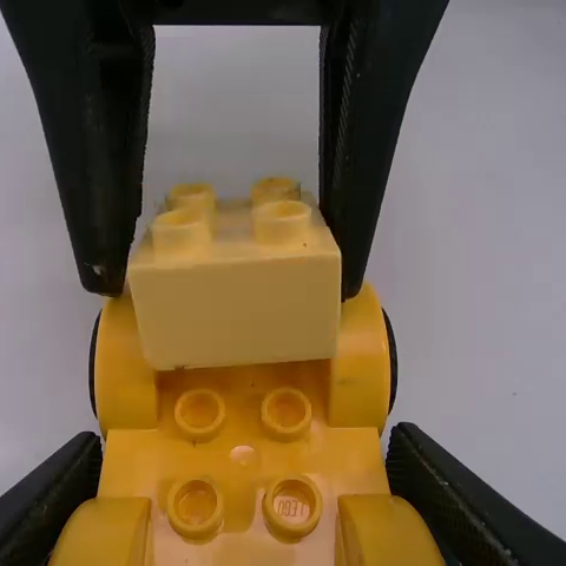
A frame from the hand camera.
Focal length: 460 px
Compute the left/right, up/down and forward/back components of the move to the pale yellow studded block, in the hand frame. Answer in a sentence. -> It needs 0.0 inches to the left, 1.5 inches up and 0.1 inches back.
